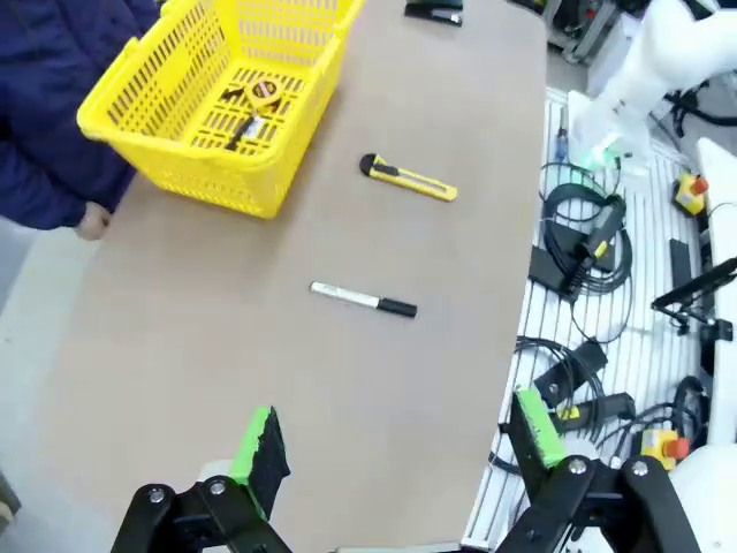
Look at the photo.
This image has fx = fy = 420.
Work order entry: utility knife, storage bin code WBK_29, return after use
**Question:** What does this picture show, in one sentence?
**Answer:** It shows a robot workspace with a yellow basket, a utility knife and a marker on a tan table, next to a bench of cables and equipment.

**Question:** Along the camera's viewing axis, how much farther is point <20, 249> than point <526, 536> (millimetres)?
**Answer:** 1336 mm

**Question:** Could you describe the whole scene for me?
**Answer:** A tan tabletop holds a yellow plastic basket with a few items inside, a yellow and black utility knife, and a white marker with a black cap. Black gripper parts with green edges reach in from the bottom, and a person in dark blue clothing stands at the left. On the right are coiled black cables, a white robot arm and red and yellow emergency stop buttons.

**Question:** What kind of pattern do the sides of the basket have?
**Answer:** Rows of small slots

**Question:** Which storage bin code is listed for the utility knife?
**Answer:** WBK_29

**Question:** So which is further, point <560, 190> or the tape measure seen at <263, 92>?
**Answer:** point <560, 190>

